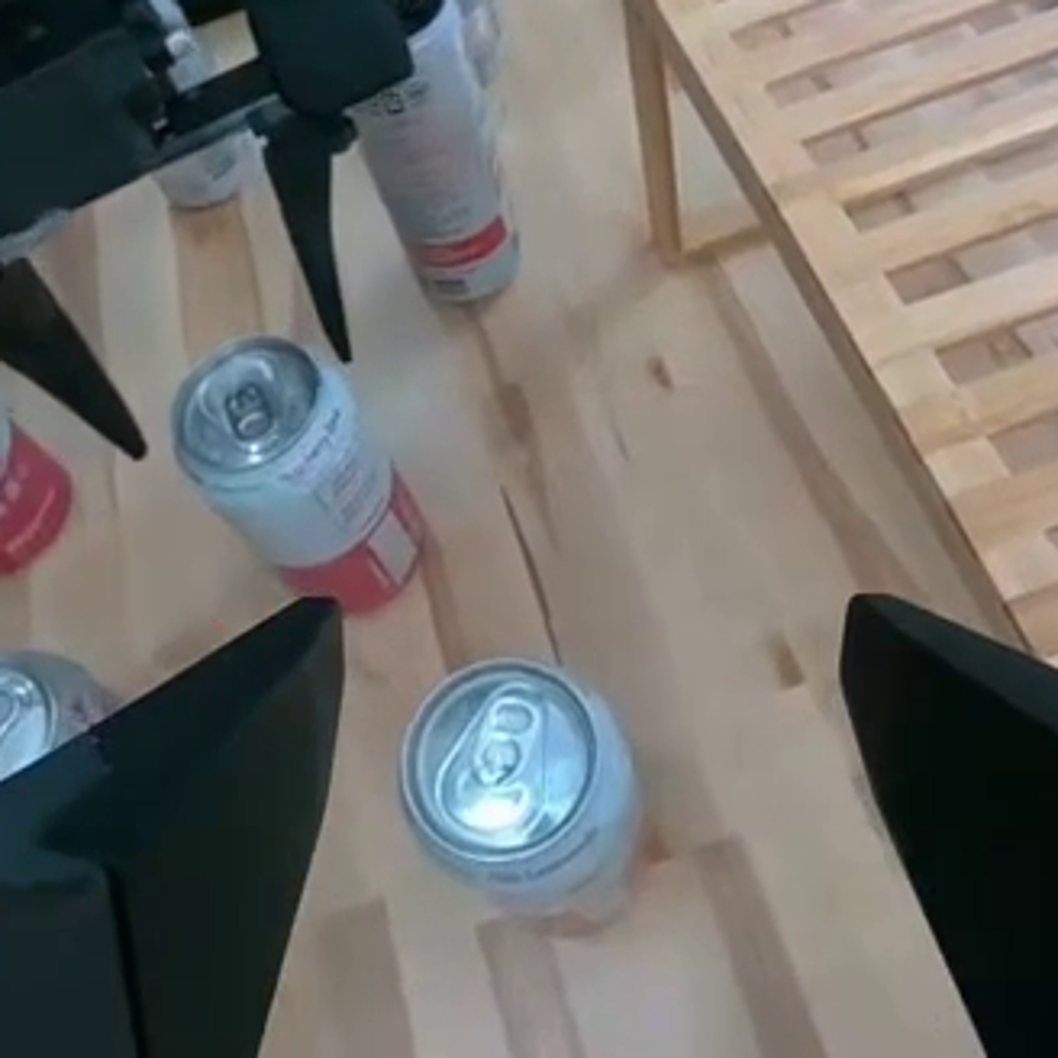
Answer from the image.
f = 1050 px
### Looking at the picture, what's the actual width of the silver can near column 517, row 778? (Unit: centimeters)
6.7

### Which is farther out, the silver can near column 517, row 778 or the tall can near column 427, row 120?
tall can

